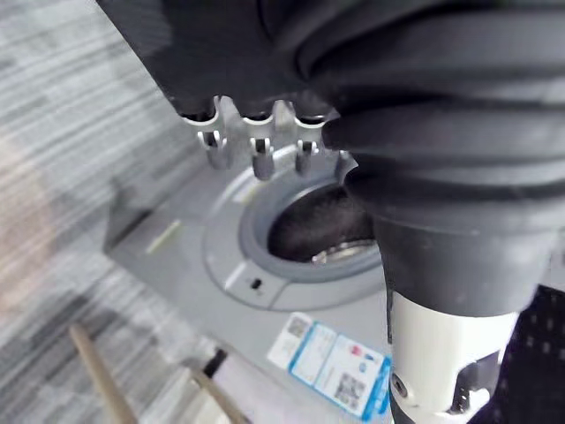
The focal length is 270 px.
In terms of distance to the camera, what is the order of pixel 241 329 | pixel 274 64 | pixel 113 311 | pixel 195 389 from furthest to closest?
pixel 195 389 > pixel 113 311 > pixel 241 329 > pixel 274 64

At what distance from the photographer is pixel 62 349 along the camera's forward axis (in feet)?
1.89

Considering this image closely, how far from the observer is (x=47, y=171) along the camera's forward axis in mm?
506

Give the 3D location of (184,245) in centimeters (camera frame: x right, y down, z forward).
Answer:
(-20.1, 4.6, 51.0)

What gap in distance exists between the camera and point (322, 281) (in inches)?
13.56

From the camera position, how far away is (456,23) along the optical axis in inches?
1.31

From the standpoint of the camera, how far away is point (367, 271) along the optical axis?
0.33 m

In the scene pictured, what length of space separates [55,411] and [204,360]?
15.22 inches

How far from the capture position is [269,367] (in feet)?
0.97

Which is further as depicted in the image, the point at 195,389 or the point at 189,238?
the point at 195,389

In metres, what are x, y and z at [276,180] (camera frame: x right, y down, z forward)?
(-0.028, -0.088, 0.575)

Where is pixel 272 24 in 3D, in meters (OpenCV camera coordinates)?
(-0.003, -0.037, 0.050)

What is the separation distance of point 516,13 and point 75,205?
27.51 inches

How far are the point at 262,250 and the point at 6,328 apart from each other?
0.52 m

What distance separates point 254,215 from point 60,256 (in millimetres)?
412

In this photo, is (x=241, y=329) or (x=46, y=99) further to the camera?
(x=46, y=99)

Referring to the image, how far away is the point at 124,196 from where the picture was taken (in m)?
0.61

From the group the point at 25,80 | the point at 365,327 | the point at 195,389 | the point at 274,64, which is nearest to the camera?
the point at 274,64

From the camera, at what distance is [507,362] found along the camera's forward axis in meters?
0.21

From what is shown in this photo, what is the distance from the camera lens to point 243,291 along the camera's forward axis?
0.38 meters

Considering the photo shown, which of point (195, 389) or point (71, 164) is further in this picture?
point (195, 389)

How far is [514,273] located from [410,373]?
0.04 m

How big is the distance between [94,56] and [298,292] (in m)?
0.60
